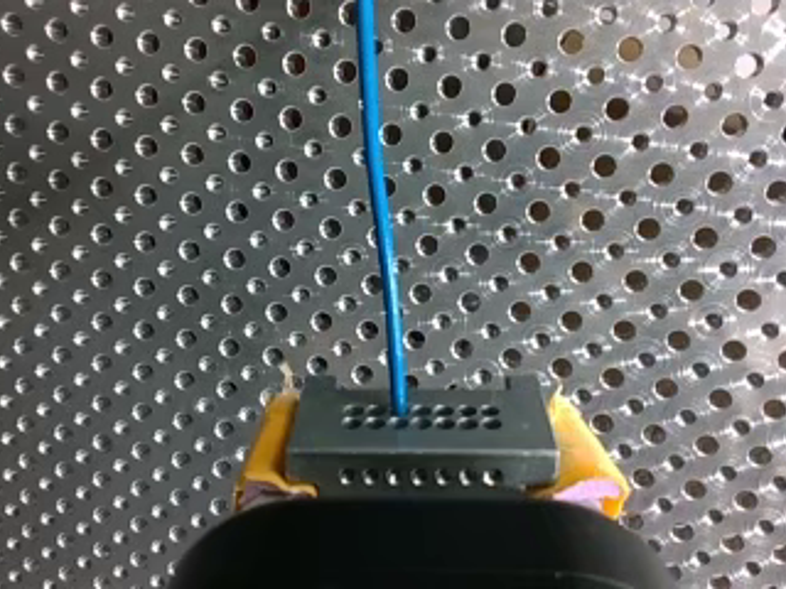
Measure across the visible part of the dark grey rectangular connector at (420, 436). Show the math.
True size ≈ 4.1 cm
Edges: (290, 438), (553, 435)
Size in the image = √((553 − 290)² + (438 − 435)²) = 263 px
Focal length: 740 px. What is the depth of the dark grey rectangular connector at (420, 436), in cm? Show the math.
Distance from the camera = focal length × true size ÷ size in the image = 740 × 4.1 ÷ 263 = 11.5 cm
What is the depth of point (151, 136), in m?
0.301
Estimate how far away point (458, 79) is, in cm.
27.3
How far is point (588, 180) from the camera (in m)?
0.272
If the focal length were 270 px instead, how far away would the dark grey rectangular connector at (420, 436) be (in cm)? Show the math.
Distance from the camera = focal length × true size ÷ size in the image = 270 × 4.1 ÷ 263 = 4.2 cm
